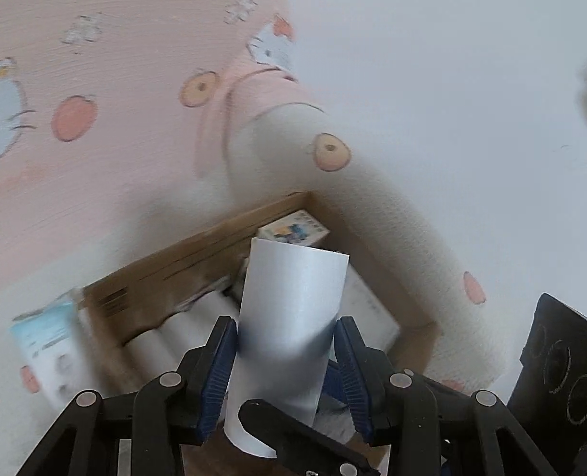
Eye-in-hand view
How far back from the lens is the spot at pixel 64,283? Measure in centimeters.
About 30.4 centimeters.
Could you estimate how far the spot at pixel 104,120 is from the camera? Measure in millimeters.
About 323 millimeters.
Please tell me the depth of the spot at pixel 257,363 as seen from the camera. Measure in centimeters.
About 11.2 centimeters.
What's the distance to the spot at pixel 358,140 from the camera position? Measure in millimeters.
About 413 millimeters.
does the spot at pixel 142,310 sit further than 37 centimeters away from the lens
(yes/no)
No.
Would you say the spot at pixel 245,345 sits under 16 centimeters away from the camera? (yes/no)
Yes.
